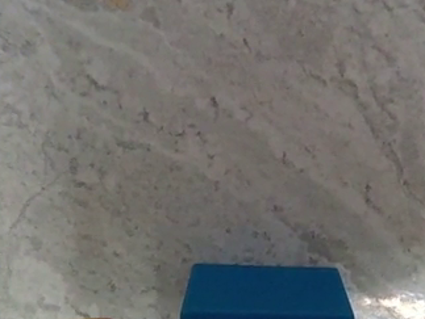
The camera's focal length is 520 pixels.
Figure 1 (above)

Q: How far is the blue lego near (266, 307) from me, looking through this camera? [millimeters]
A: 95 mm
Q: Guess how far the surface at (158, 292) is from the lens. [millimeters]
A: 113 mm
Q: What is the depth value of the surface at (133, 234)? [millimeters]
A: 110 mm
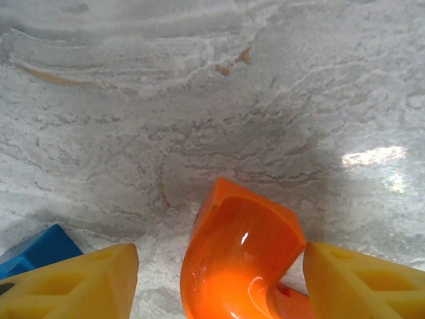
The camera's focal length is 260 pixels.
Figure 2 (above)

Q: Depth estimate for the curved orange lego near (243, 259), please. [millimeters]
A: 85 mm
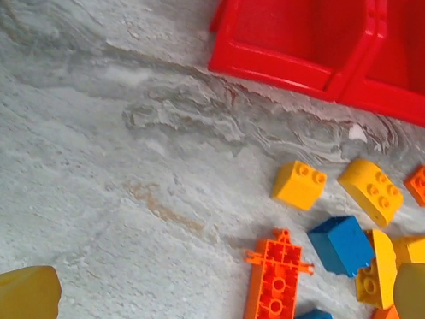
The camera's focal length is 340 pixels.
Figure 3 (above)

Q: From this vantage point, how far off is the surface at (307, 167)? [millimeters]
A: 274 mm
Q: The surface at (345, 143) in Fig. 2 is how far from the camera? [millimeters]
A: 85 mm
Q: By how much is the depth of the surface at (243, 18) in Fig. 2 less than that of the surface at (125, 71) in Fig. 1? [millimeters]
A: 27 mm
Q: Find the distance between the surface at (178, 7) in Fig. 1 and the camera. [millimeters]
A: 99 mm
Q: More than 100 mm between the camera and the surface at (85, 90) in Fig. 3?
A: Yes
